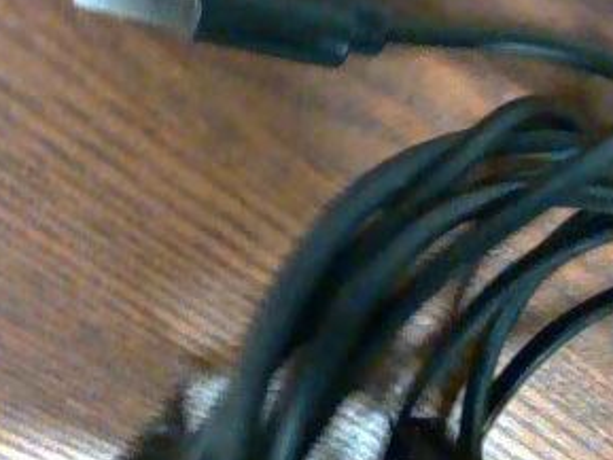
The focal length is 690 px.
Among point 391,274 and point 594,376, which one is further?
point 594,376

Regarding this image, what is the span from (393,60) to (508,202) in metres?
0.024

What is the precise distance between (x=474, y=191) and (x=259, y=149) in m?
0.029

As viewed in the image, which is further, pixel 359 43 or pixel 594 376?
pixel 594 376

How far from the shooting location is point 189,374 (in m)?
0.098

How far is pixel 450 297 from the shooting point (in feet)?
0.332

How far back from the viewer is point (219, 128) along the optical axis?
3.52 inches

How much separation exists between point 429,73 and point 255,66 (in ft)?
0.079

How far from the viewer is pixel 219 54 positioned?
0.087 meters

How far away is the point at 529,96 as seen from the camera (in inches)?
3.85

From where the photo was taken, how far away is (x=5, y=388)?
0.093 meters

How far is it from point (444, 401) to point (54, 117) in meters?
0.069

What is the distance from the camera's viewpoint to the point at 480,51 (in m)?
0.093

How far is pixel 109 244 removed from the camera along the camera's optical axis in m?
0.090

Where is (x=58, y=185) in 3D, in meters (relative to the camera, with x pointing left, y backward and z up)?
(0.031, -0.087, 0.006)

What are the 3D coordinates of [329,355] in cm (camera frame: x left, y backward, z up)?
(-0.3, -8.9, -1.6)

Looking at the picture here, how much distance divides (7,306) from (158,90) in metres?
0.034

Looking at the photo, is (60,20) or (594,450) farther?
(594,450)

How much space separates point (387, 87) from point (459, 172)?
1.5 centimetres

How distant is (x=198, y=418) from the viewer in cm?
10.0

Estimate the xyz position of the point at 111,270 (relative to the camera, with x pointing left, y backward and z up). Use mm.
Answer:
(26, -91, -5)
